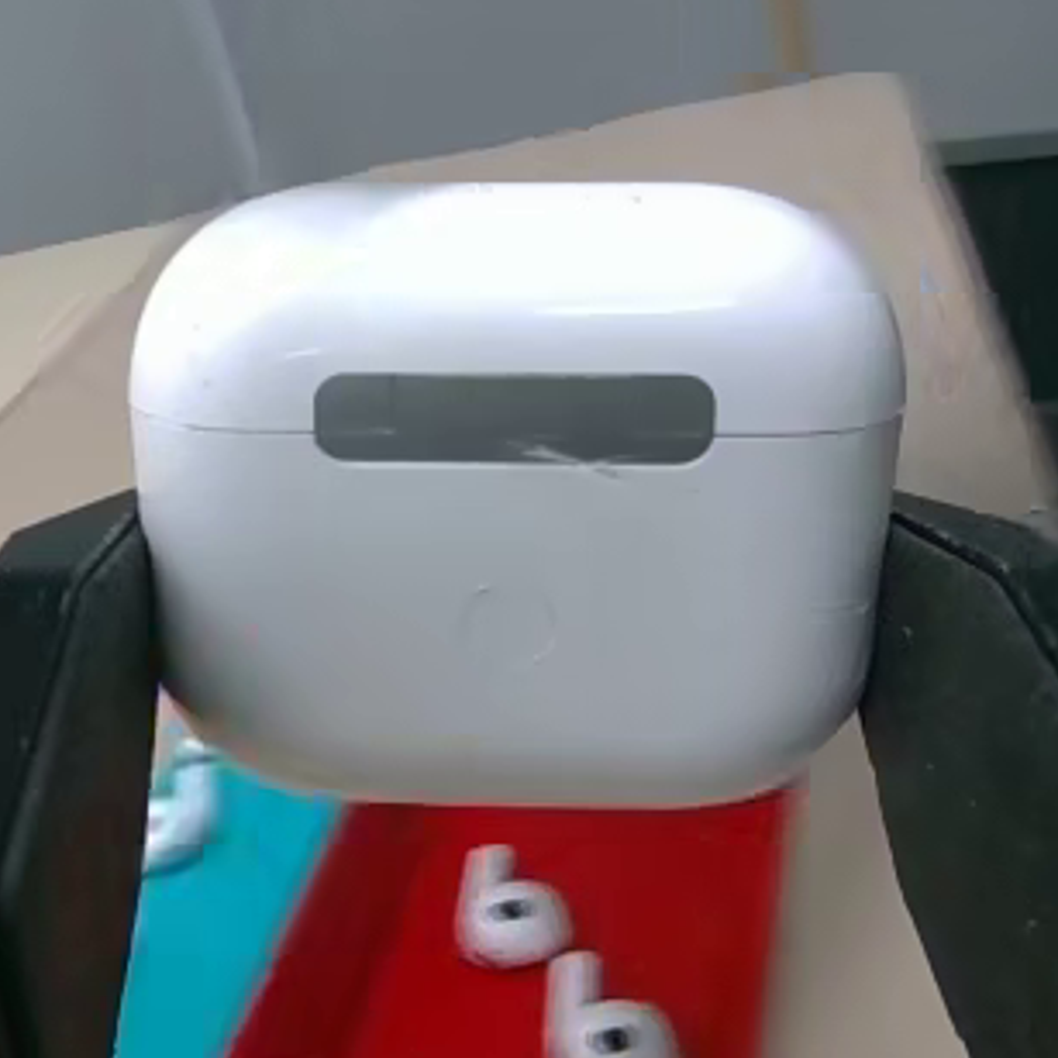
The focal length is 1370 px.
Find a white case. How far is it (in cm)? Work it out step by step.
Location: (570, 577)
Edges: (143, 494), (890, 494)
Span in the image = 890 - 143 = 747 px
Real span ≈ 4.8 cm
Distance = focal length × real span / span in the image = 1370 × 4.8 / 747 = 8.8 cm
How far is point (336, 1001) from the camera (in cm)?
23.4
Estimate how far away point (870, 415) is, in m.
0.084
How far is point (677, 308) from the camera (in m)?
0.083
